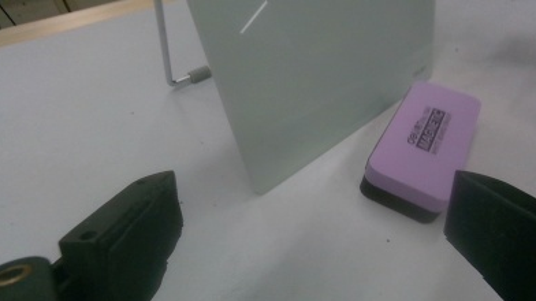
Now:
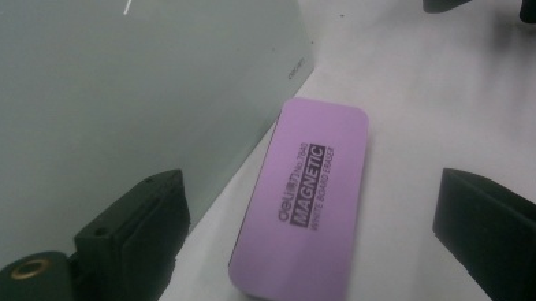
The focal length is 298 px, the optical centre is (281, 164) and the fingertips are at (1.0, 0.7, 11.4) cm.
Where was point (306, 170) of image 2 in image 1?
[430, 121]
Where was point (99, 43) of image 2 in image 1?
out of view
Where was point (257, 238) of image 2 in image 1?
[391, 148]
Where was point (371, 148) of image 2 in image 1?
[475, 134]
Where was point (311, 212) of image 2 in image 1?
[432, 144]
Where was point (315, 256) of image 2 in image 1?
[433, 168]
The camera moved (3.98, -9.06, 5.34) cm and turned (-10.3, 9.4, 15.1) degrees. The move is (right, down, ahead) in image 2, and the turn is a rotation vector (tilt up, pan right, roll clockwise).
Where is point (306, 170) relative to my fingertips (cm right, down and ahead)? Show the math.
Same point in image 1: (430, 121)
Lens distortion: small
Corrected for the turn = (430, 121) rotated by (10.3, -9.4, -15.1) degrees = (357, 38)
Parallax in y = 38 − 170 = -132 px
Pixels from centre = 38 − 164 = -126 px
Depth = (focal length × move down − pixels from centre × move ahead) ÷ parallax = (298 × (-9.06) − (-126) × 5.34) ÷ (-132) = (-2699.88 − (-672.84)) ÷ (-132) = -2027.04 ÷ (-132) = 15.4 cm
Right of the camera = (x − centre x) × depth ÷ focal length = (306 − 281) × 15.4 ÷ 298 = 1.3 cm
Down from the camera = (y − centre y) × depth ÷ focal length = (170 − 164) × 15.4 ÷ 298 = 0.3 cm
Offset = (right, down, depth) − fingertips = (1.3, 0.3, 15.4) − (1.0, 0.7, 11.4) = (0.3, -0.4, 4.0) cm
Is that point where the fingertips would close? no
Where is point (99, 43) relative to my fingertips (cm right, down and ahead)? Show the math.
Same point in image 1: out of view, so can't triangulate
Estimated depth ≈ 10.7 cm
Right of the camera = (x − centre x) × depth ÷ focal length = (99 − 281) × 10.7 ÷ 298 = -6.5 cm
Down from the camera = (y − centre y) × depth ÷ focal length = (43 − 164) × 10.7 ÷ 298 = -4.3 cm
Offset = (right, down, depth) − fingertips = (-6.5, -4.3, 10.7) − (1.0, 0.7, 11.4) = (-7.5, -5.0, -0.7) cm
Is that point where the fingertips would close? no
